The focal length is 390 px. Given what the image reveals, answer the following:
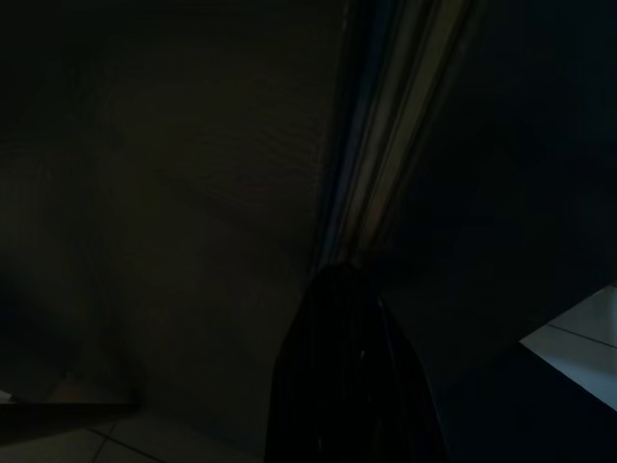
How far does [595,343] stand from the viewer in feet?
3.093

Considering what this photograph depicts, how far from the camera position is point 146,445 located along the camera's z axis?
2.624 feet

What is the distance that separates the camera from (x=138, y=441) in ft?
2.613

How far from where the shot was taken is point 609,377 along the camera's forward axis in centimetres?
89.7

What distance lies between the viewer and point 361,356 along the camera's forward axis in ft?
0.246
